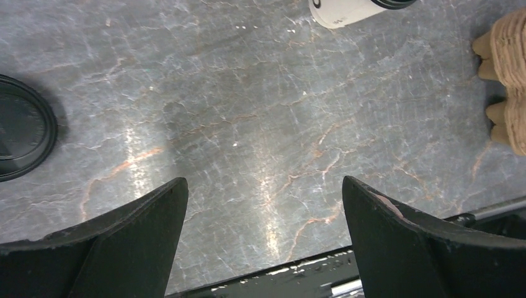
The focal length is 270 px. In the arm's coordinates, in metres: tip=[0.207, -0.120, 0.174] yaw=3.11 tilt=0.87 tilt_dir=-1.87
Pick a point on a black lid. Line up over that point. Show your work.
Black lid: pixel (28, 120)
Going straight down, the gripper lands at: (220, 159)
Error right in the picture ≈ -0.175 m
Error up in the picture ≈ 0.040 m
Picture right, in the arm's axes = (cos(yaw), sin(yaw)) = (cos(3.11), sin(3.11)) = (-1.000, 0.032)
Picture up, in the arm's axes = (-sin(yaw), cos(yaw)) = (-0.032, -1.000)
Move = error right × picture right + error up × picture up = -0.175 × (-1.000, 0.032) + 0.040 × (-0.032, -1.000) = (0.174, -0.046) m
Target = tip + move = (0.207, -0.120) + (0.174, -0.046) = (0.381, -0.166) m
Length of the move = √(0.174² + (-0.046)²) = 0.180 m
Already lined up (within 0.02 m)? 0.180 ≥ 0.02, so no
